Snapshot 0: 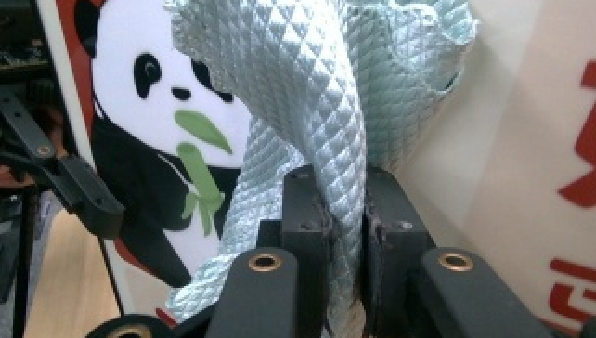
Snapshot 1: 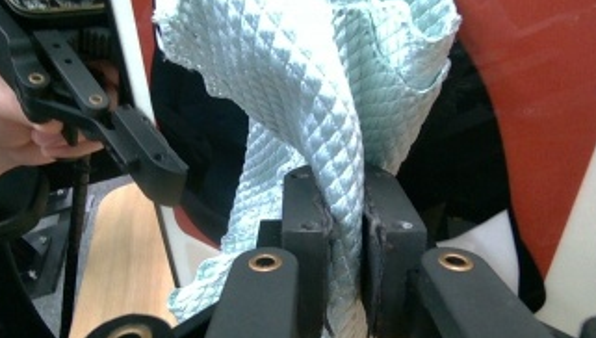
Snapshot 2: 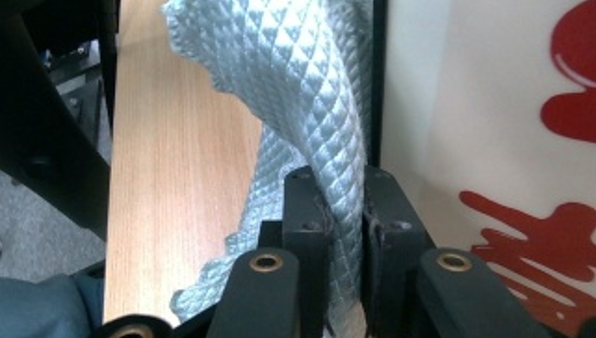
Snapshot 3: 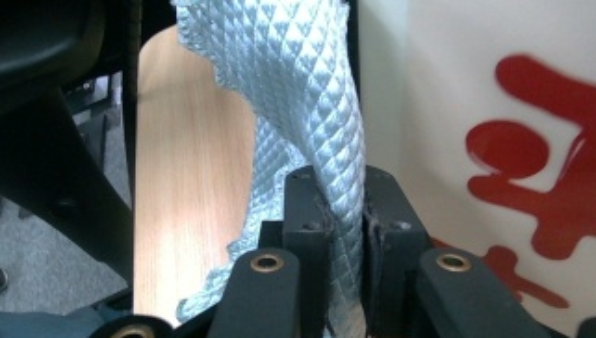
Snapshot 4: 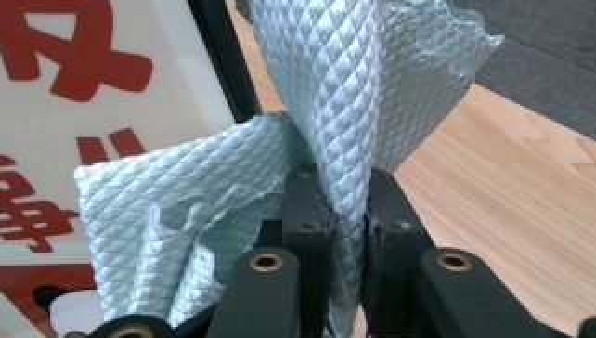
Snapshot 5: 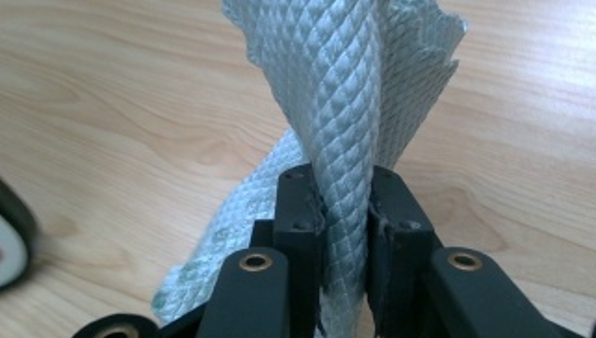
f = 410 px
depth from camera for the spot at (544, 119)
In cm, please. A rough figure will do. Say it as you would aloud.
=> sixteen centimetres
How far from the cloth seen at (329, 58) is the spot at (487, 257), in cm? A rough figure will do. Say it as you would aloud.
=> five centimetres
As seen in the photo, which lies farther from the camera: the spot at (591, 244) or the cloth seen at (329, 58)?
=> the spot at (591, 244)
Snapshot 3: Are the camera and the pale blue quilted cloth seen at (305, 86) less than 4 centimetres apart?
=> no
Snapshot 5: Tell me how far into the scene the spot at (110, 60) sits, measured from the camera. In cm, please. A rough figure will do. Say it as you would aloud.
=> twenty-five centimetres
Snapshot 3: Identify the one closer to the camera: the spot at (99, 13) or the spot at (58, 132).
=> the spot at (99, 13)
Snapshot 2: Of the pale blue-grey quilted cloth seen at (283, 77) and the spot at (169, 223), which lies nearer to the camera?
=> the pale blue-grey quilted cloth seen at (283, 77)
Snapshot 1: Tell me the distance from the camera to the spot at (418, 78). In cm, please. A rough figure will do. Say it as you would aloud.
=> eight centimetres
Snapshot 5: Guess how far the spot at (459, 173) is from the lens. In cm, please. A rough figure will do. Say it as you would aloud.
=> fifteen centimetres
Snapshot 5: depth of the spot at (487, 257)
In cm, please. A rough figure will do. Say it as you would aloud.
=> seven centimetres
